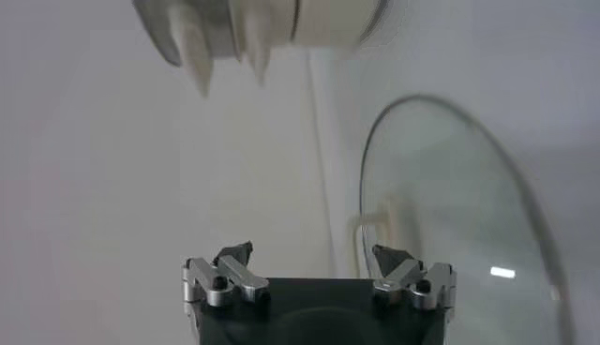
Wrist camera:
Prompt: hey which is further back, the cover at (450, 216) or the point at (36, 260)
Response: point at (36, 260)

